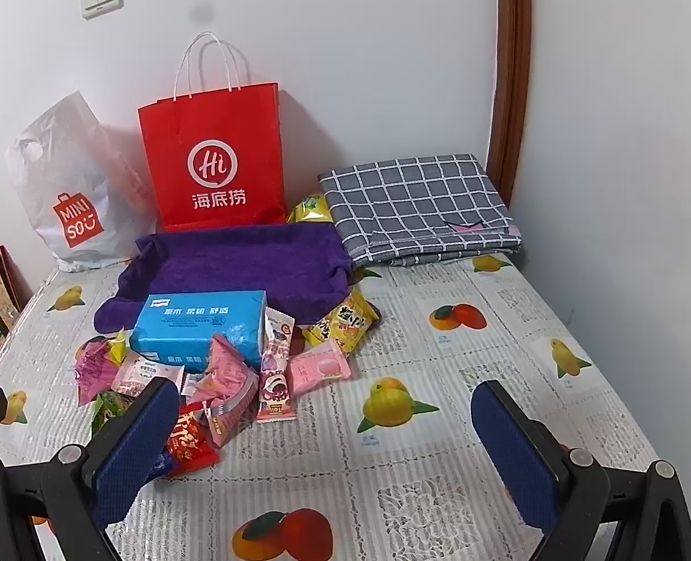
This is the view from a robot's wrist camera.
Prompt: So how far away from us is the red packet at column 189, row 443 in this picture?
Response: 0.270 metres

Prompt: Please report the distance between the lens and point column 35, row 199.
Response: 0.428 metres

Prompt: Judging from the image, how far is point column 269, row 99 from the red packet at column 189, row 443?
Response: 0.478 metres

Prompt: Which is farther out, point column 133, row 68 or point column 245, row 388?
Response: point column 133, row 68

Prompt: Is point column 146, row 273 nearer the camera than point column 292, row 465, or is it the reverse?
Response: point column 292, row 465

Prompt: distance point column 146, row 273 and point column 133, row 68
Response: 0.389 metres

